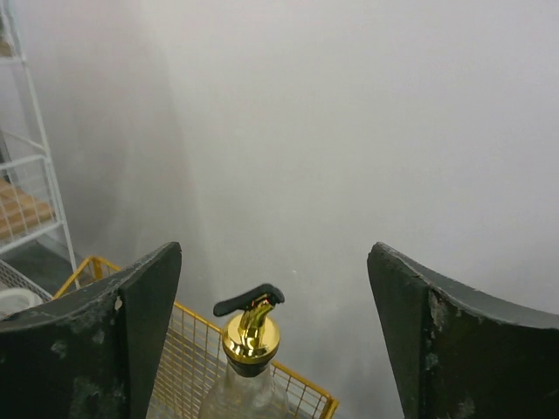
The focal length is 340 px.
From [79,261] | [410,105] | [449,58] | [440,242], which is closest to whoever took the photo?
[449,58]

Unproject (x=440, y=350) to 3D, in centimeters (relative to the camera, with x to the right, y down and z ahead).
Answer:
(4.2, 3.6, 8.7)

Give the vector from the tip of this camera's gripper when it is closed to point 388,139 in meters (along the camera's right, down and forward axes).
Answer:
(0.097, -0.079, 0.145)

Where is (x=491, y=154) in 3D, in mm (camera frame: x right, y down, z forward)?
(165, -43, 261)

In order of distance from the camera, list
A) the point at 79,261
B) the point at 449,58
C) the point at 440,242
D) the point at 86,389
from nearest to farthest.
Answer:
the point at 86,389, the point at 449,58, the point at 440,242, the point at 79,261

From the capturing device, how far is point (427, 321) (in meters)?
0.094

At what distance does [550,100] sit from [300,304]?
1.045ft

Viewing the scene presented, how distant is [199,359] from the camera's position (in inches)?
19.86

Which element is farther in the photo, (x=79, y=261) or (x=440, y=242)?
(x=79, y=261)

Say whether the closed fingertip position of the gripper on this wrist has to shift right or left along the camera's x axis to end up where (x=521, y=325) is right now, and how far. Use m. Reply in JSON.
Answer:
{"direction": "right", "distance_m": 0.047}

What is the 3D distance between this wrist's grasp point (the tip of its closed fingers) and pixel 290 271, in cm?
27.1

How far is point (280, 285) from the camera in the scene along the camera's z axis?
0.431 metres

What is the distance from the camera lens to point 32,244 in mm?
660

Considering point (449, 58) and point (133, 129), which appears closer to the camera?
point (449, 58)

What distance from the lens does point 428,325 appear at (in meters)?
0.093

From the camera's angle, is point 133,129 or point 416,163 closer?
point 416,163

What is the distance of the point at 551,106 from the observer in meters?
0.232

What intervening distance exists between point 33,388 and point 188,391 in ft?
1.521

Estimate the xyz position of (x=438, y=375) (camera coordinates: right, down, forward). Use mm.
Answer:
(42, 43, 88)

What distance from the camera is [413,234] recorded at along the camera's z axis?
0.319 m

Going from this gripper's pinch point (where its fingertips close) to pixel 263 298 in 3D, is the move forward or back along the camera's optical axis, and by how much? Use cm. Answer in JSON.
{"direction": "forward", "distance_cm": 3.9}

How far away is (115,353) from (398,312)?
0.289 feet

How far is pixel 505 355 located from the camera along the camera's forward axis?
0.063 meters

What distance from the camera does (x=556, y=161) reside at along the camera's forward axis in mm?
243

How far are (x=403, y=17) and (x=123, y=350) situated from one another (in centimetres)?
27.6

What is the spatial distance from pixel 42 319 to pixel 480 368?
0.305 feet

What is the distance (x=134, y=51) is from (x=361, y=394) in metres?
0.505
